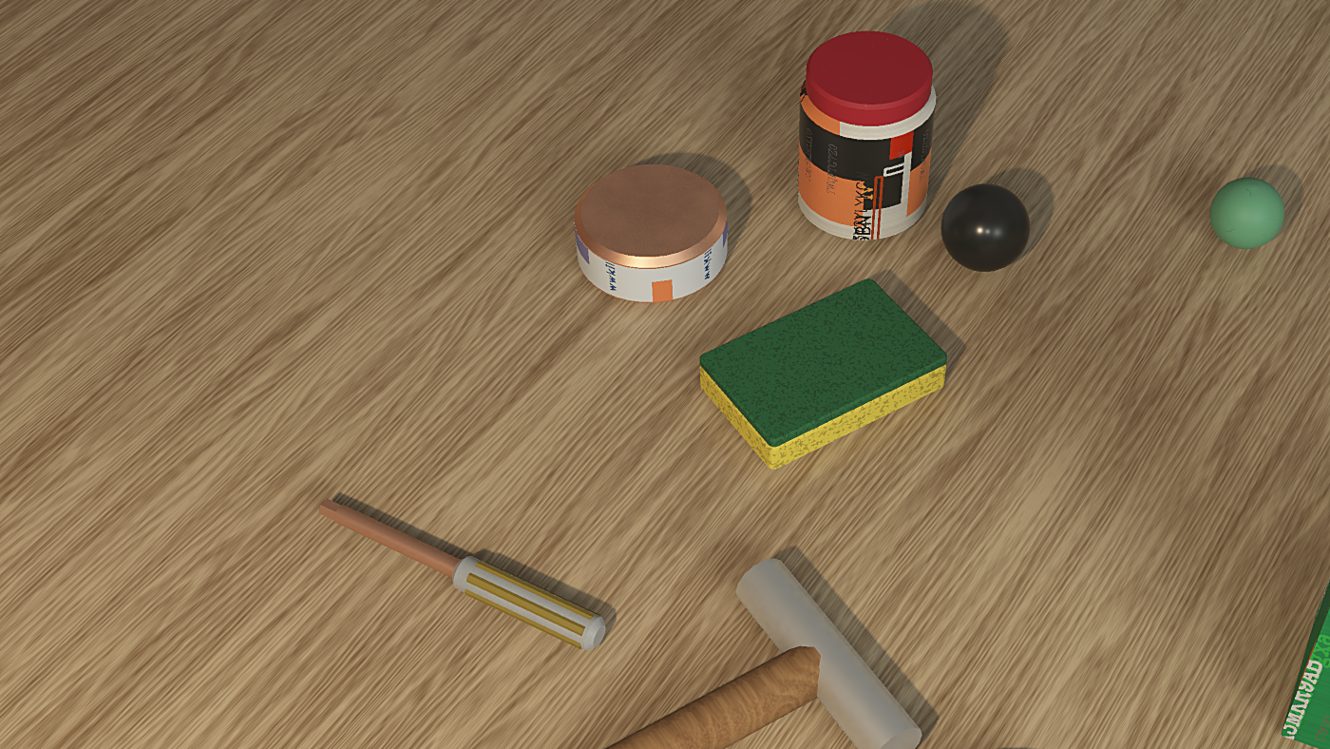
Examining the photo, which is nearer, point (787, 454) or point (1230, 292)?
point (787, 454)

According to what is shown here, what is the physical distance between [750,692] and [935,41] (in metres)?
0.52

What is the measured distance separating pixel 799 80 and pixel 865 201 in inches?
6.30

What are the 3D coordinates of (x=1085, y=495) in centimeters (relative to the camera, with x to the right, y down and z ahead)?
(21.0, 6.0, 92.8)

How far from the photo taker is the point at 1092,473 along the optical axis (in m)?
0.94

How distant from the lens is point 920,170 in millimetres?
1032

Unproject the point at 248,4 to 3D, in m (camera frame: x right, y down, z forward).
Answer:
(-0.277, -0.246, 1.236)

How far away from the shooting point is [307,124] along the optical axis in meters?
1.15

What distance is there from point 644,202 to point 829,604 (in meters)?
0.27

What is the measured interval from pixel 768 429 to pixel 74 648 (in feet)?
1.15

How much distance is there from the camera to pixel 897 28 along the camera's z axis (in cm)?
119.4

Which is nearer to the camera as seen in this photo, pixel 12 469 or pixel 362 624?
pixel 362 624

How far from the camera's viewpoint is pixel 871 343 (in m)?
0.97

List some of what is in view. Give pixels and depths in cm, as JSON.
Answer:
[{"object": "sponge", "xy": [822, 372], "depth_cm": 95.9}, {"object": "jar", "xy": [865, 135], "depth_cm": 99.8}]

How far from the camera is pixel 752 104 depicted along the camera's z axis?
3.764 feet

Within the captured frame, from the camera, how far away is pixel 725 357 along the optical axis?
0.97m

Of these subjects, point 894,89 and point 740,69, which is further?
point 740,69

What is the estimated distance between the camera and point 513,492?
942 millimetres
